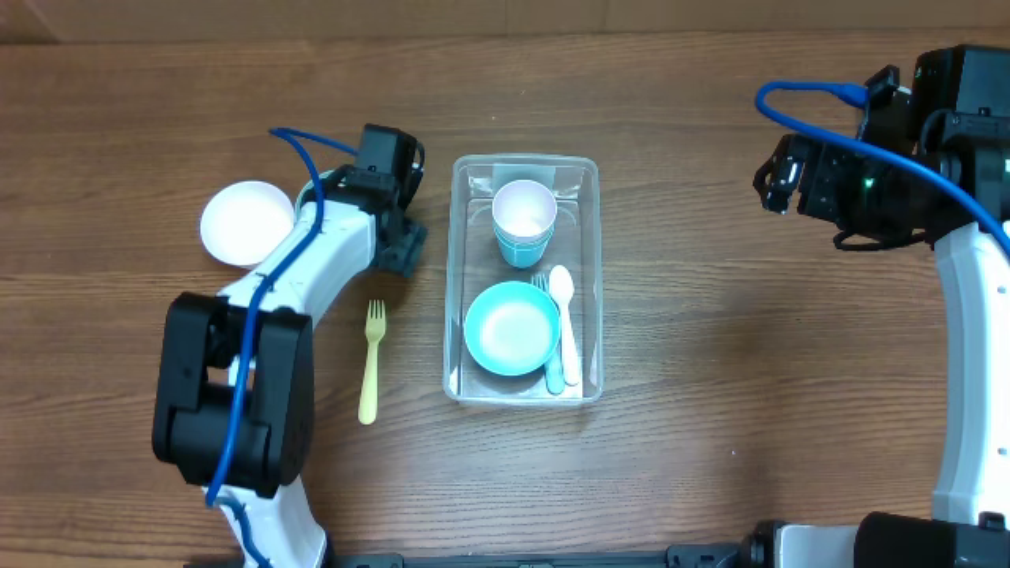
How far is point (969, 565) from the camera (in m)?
0.384
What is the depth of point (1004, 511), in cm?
39.1
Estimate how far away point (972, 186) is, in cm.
43.4
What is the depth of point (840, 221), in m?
0.615
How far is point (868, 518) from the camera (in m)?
0.484
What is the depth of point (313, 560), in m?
0.664
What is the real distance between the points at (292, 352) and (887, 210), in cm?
45.2
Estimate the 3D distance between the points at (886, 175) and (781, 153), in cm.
9.2
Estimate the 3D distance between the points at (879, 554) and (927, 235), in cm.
21.1
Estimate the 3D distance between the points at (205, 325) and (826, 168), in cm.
50.1
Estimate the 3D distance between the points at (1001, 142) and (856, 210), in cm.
14.7
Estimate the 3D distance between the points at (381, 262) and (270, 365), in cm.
37.9
